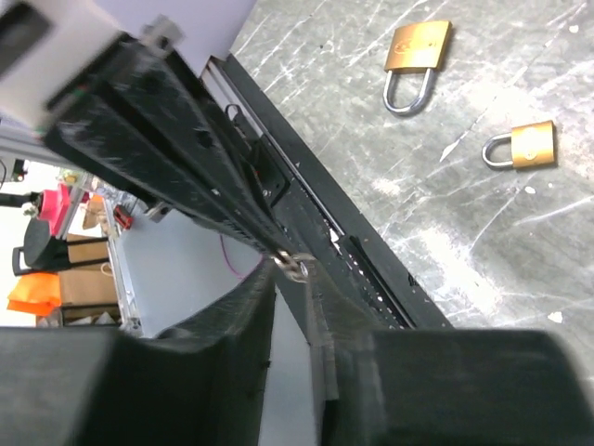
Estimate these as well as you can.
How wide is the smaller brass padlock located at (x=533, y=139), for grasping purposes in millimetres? 37 mm
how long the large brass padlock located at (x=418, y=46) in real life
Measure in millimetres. 103 mm
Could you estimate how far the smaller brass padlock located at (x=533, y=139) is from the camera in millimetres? 309 mm
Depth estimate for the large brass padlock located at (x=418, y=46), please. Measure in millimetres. 398 mm
